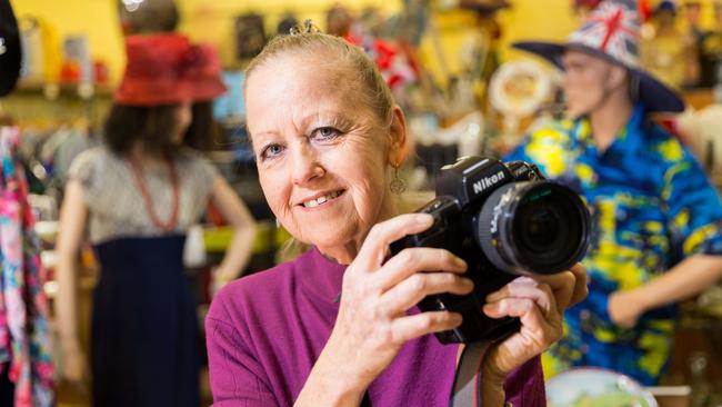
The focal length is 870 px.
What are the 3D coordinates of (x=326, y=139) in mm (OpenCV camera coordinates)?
(-40, -73, 994)

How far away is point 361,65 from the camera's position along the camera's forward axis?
105 cm

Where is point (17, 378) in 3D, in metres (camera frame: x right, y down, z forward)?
(-0.74, 0.38, 1.87)

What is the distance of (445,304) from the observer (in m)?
0.87

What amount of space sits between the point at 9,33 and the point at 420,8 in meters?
2.45

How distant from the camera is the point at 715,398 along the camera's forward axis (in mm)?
2924

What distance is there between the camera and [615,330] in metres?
2.06

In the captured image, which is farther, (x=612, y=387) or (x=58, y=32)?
(x=58, y=32)

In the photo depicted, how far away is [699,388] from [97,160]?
2081mm

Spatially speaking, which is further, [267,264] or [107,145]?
[267,264]

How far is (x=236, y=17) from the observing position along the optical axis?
569 cm

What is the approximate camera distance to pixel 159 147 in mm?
2643

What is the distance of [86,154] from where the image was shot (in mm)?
2590

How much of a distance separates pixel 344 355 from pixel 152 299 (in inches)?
74.6

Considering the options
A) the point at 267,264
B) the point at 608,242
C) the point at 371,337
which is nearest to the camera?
the point at 371,337

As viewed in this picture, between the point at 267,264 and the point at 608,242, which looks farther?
the point at 267,264

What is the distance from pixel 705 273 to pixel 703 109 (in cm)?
214

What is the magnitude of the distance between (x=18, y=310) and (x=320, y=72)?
117 cm

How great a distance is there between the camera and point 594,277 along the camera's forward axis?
2072 millimetres

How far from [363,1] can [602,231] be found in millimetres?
4177

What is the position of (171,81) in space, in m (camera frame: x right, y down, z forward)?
(-0.60, -0.38, 2.73)

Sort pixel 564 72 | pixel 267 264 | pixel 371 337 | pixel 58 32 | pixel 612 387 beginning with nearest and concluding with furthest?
pixel 371 337 < pixel 612 387 < pixel 564 72 < pixel 267 264 < pixel 58 32

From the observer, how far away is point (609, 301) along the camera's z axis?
204 cm
